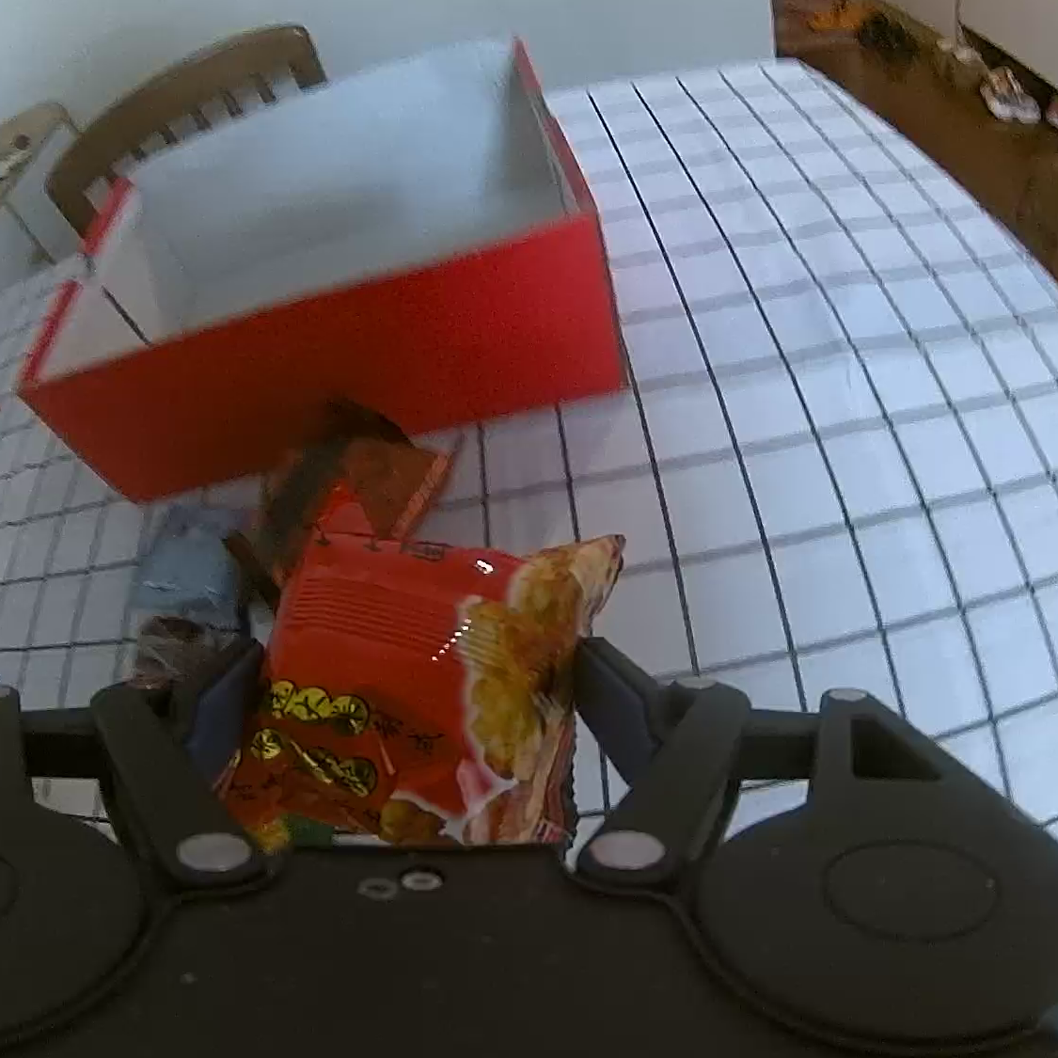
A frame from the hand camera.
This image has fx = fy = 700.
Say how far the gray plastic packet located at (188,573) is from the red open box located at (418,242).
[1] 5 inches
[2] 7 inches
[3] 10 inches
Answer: [3] 10 inches
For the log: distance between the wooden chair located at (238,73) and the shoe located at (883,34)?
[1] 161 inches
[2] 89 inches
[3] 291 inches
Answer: [2] 89 inches
